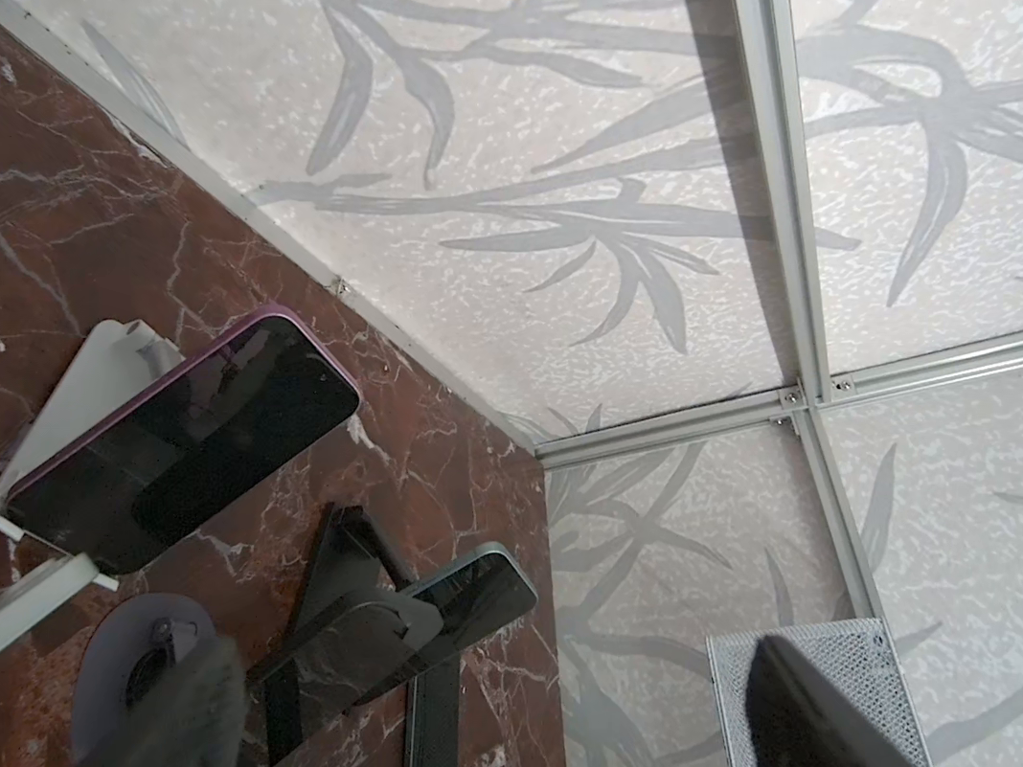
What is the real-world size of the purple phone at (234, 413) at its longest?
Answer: Roughly 0.147 m.
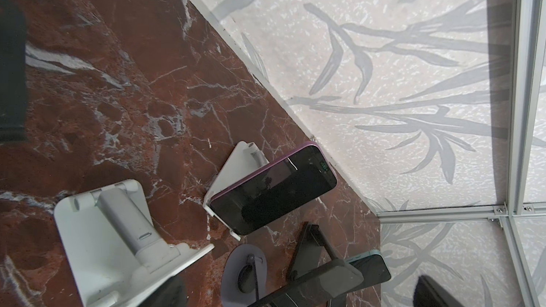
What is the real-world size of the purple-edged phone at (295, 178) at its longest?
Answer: Roughly 0.143 m.
